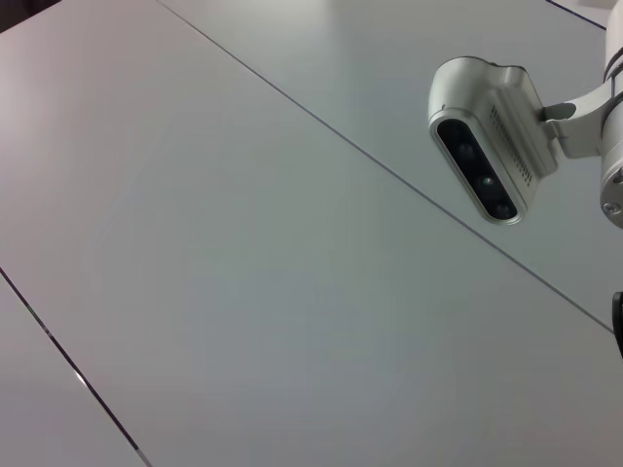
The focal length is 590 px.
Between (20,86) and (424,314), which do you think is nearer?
(424,314)

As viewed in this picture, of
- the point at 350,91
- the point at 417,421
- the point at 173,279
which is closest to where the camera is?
the point at 417,421

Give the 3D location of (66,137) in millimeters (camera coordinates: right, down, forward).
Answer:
(-302, -125, 757)

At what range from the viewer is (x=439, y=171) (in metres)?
0.70

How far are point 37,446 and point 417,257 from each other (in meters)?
0.41

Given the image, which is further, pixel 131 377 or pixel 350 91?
pixel 350 91

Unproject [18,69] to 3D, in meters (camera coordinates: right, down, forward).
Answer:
(-0.399, -0.233, 0.837)

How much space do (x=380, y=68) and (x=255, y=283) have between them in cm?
36.7

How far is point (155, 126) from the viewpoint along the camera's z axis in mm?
762

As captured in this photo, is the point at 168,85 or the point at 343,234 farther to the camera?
the point at 168,85

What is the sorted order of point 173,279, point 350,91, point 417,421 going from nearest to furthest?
point 417,421, point 173,279, point 350,91

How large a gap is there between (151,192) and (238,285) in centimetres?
17.1

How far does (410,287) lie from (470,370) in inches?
4.00

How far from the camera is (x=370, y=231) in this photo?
655mm

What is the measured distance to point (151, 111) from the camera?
778 mm

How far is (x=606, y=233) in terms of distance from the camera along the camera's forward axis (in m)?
0.64

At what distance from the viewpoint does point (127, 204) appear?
69.1 cm

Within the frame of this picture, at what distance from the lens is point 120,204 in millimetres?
691

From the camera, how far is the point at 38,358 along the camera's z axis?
0.58 meters

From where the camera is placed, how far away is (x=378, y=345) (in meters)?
0.58

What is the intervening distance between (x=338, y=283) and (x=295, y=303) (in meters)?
0.05

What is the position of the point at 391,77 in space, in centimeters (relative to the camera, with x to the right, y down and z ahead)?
(11.6, -21.3, 79.6)

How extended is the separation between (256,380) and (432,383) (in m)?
0.17
